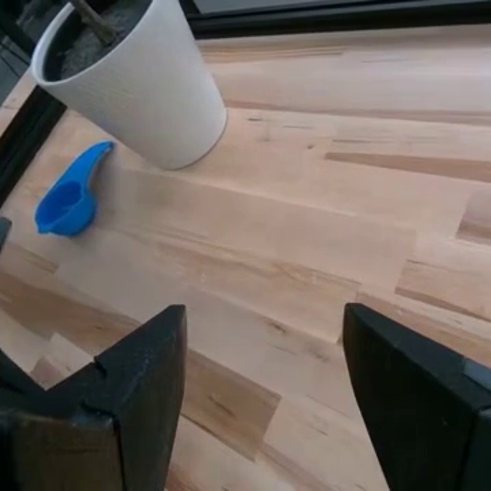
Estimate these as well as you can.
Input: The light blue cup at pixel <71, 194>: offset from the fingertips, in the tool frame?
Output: 175 mm left, then 56 mm down, then 358 mm forward
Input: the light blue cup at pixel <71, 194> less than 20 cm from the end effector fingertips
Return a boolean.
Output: false
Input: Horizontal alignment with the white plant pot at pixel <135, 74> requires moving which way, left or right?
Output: left
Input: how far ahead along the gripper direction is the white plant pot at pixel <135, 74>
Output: 256 mm
